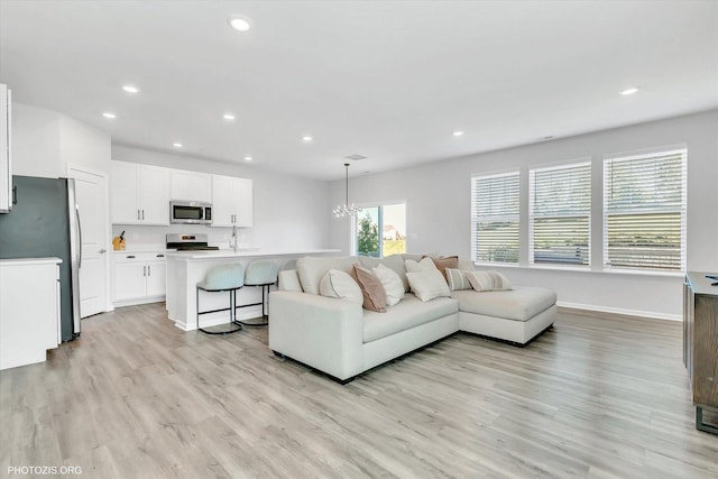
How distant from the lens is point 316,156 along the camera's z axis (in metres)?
6.42

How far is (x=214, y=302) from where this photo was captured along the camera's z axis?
14.8 ft

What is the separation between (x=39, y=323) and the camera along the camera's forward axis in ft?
10.4

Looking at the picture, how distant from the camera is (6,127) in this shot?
2.99 metres

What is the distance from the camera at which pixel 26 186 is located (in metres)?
3.55

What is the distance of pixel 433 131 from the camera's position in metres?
4.94

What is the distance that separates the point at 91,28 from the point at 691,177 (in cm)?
662

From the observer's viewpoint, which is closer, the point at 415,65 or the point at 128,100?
the point at 415,65

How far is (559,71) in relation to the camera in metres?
3.14

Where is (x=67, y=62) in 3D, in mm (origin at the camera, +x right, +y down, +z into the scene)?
(-2591, -1577, 2992)

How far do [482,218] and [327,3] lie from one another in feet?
16.2

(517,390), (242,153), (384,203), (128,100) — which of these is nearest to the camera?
(517,390)

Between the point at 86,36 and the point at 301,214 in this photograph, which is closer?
the point at 86,36

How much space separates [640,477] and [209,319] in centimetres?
436

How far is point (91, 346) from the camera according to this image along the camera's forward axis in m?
3.60

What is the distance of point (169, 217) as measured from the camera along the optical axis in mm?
6051

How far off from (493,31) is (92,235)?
546cm

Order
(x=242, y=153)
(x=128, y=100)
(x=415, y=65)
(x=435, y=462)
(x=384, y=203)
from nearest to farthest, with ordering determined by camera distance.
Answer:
(x=435, y=462) < (x=415, y=65) < (x=128, y=100) < (x=242, y=153) < (x=384, y=203)

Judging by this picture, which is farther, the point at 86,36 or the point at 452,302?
the point at 452,302

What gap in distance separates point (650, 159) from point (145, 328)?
7.15m

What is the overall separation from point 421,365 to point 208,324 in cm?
287

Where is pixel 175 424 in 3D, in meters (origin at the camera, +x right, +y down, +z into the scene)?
(-1.15, 1.16, 2.10)

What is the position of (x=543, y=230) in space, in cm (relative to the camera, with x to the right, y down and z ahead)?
(309, -15, 562)
